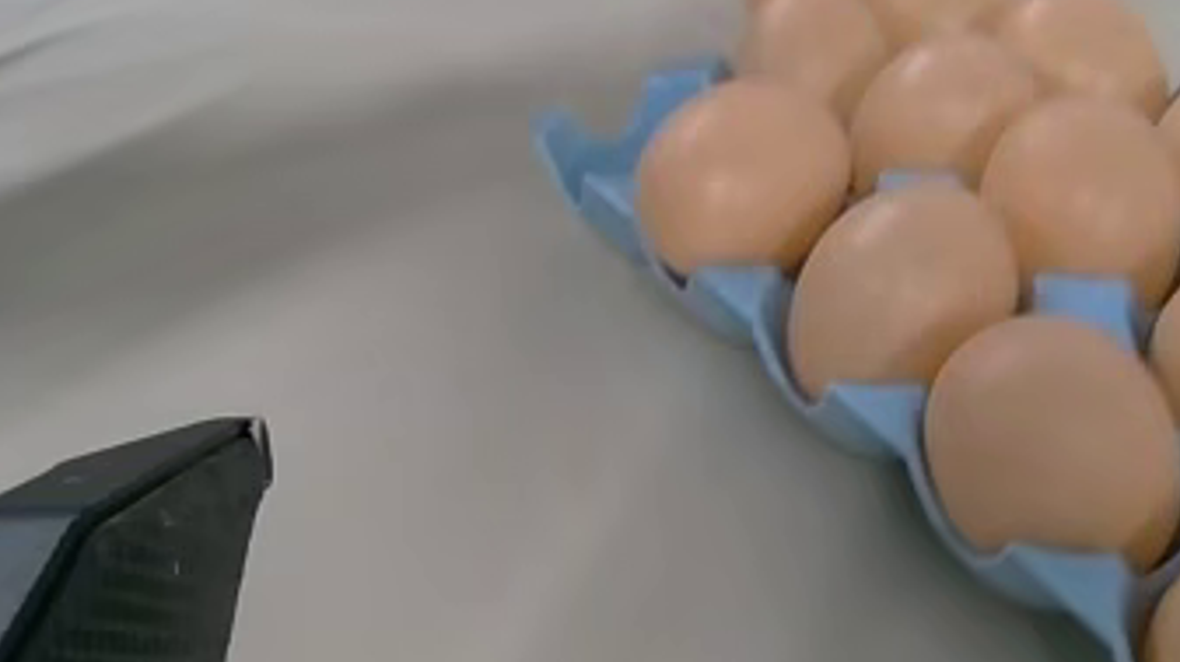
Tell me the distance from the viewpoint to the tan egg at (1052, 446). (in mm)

roughly 239mm

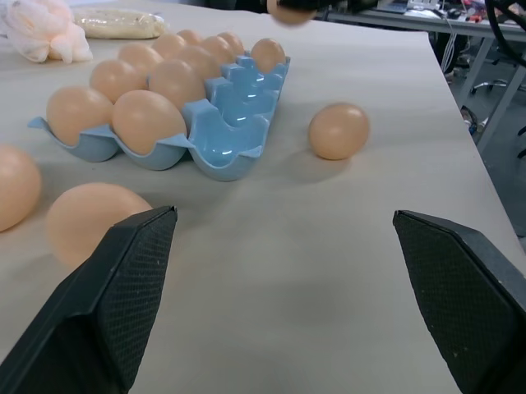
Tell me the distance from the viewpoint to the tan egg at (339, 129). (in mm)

roughly 213mm

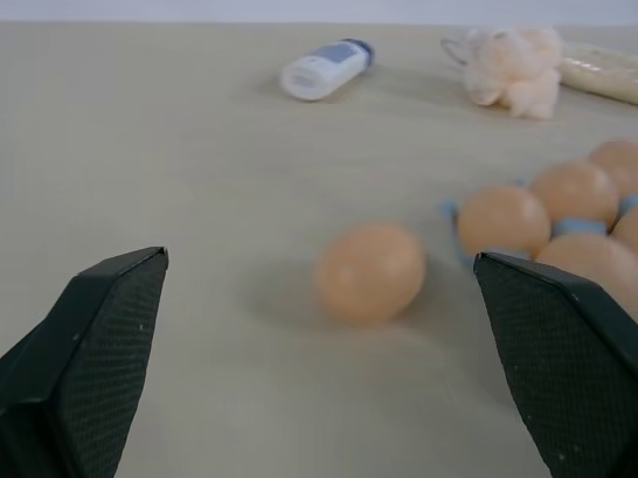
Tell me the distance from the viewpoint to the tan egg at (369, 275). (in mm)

roughly 177mm

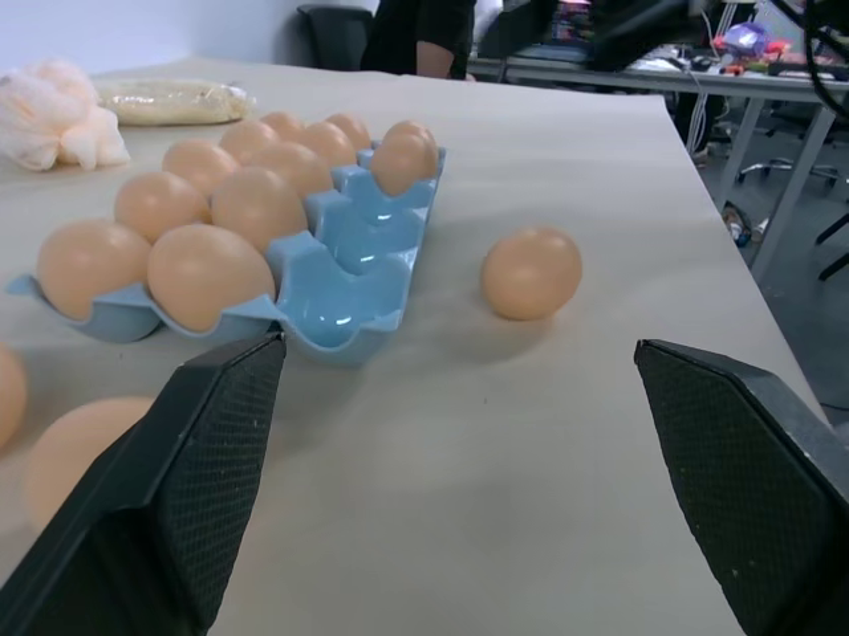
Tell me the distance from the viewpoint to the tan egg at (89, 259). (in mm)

roughly 178mm

